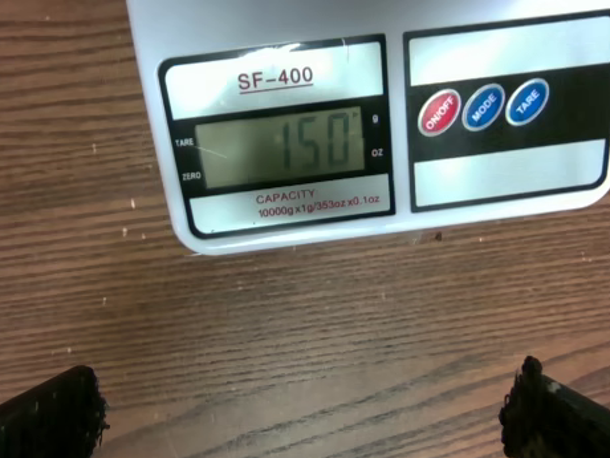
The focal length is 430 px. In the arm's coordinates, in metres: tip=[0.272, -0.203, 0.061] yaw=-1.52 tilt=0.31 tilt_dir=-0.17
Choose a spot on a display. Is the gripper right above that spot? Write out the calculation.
Display: at (292, 146)
Going straight down, the gripper lands at: (299, 300)
Offset right in the image ~ -0.003 m
Offset up in the image ~ 0.056 m
Image right, in the arm's axes = (cos(yaw), sin(yaw)) = (cos(-1.52), sin(-1.52)) = (0.051, -0.999)
Image up, in the arm's axes = (-sin(yaw), cos(yaw)) = (0.999, 0.051)
Move = offset right * image right + offset up * image up = -0.003 * (0.051, -0.999) + 0.056 * (0.999, 0.051) = (0.056, 0.006) m
New position = tip + move = (0.272, -0.203) + (0.056, 0.006) = (0.328, -0.197) m
Length of the move = sqrt(0.056**2 + 0.006**2) = 0.056 m
Lined up (within 0.02 m)? 0.056 >= 0.02, so no
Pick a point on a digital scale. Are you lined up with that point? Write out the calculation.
Digital scale: at (360, 118)
Going straight down, the gripper lands at: (299, 300)
Offset right in the image ~ 0.017 m
Offset up in the image ~ 0.065 m
Image right, in the arm's axes = (cos(yaw), sin(yaw)) = (cos(-1.52), sin(-1.52)) = (0.051, -0.999)
Image up, in the arm's axes = (-sin(yaw), cos(yaw)) = (0.999, 0.051)
Move = offset right * image right + offset up * image up = 0.017 * (0.051, -0.999) + 0.065 * (0.999, 0.051) = (0.066, -0.014) m
New position = tip + move = (0.272, -0.203) + (0.066, -0.014) = (0.338, -0.217) m
Length of the move = sqrt(0.066**2 + (-0.014)**2) = 0.067 m
Lined up (within 0.02 m)? 0.067 >= 0.02, so no
